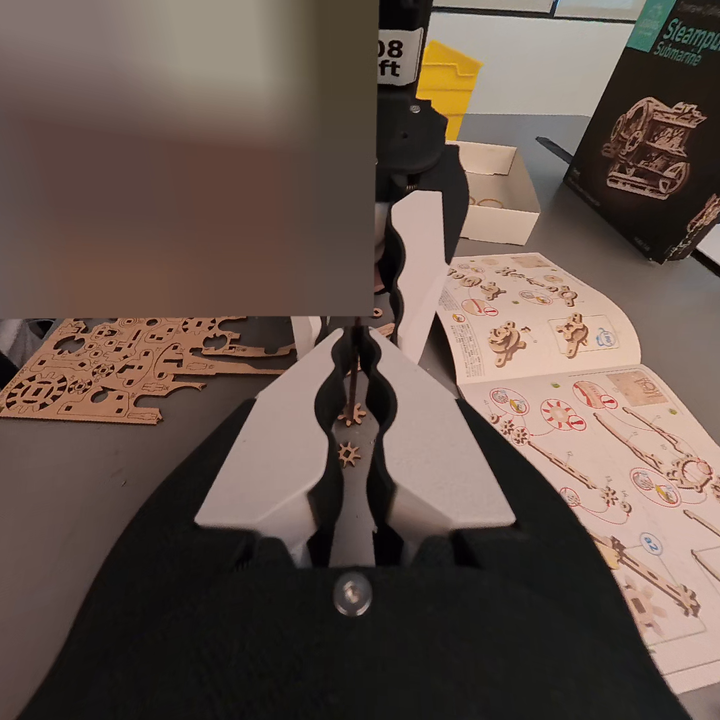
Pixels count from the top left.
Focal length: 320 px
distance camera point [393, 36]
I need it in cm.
14.6 cm
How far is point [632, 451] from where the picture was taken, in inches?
7.5 in
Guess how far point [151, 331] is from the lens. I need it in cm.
23.3 cm
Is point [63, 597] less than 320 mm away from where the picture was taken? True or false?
true
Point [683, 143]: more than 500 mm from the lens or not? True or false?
false
